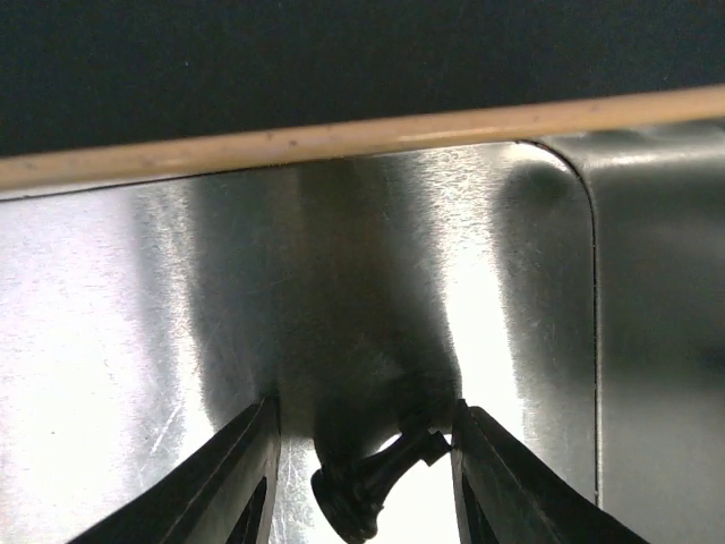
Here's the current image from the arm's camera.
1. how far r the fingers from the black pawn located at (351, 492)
13 millimetres.
